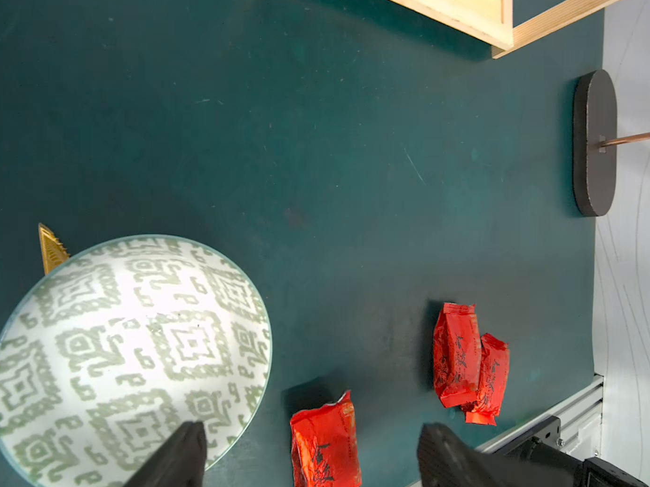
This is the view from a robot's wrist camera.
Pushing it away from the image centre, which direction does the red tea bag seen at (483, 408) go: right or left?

right

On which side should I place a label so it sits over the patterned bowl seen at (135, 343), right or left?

left

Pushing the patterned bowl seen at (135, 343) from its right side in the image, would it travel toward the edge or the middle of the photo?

the edge

